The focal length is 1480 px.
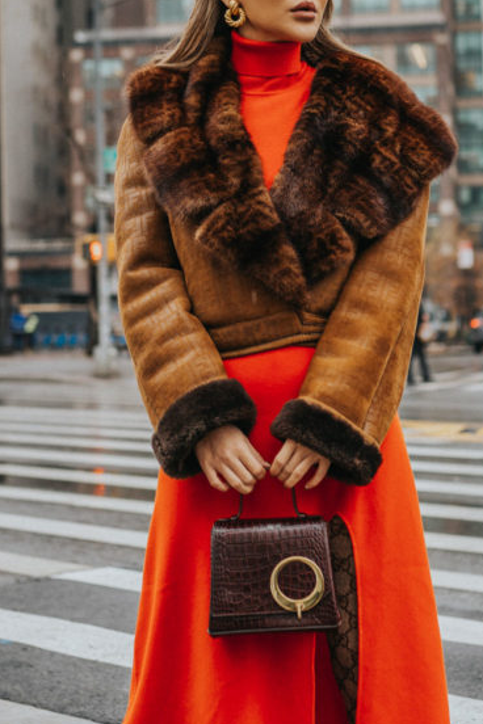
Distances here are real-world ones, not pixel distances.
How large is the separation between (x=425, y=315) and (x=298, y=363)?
35319mm

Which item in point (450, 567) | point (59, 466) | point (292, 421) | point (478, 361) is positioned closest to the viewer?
point (292, 421)

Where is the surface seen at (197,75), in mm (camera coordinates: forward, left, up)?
(2999, 90, 586)

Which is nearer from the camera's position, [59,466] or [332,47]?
[332,47]

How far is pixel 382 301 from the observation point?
9.37 ft

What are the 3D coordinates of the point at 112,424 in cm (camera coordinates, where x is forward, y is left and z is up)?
(1734, 151, -72)

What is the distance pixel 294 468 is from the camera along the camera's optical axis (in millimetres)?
2750

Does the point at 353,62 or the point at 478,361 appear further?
the point at 478,361

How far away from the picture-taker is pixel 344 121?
2.92 metres

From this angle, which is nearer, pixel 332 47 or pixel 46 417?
pixel 332 47

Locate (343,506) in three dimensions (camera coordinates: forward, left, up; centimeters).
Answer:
(289, -20, -28)

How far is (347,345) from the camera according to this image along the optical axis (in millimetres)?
2813

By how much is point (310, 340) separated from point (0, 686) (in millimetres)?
2860

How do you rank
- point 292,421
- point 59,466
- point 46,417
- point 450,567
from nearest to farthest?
1. point 292,421
2. point 450,567
3. point 59,466
4. point 46,417

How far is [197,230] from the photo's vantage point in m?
2.84

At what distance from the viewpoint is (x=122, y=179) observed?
3054 mm

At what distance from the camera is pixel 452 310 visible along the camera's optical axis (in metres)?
75.9

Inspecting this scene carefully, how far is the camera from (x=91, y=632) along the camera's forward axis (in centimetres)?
619

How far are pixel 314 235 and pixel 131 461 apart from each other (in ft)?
34.4

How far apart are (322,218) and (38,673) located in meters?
3.13

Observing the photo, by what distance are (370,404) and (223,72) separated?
2.53ft

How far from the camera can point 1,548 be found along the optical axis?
846 cm

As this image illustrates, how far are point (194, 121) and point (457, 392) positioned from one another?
2127cm
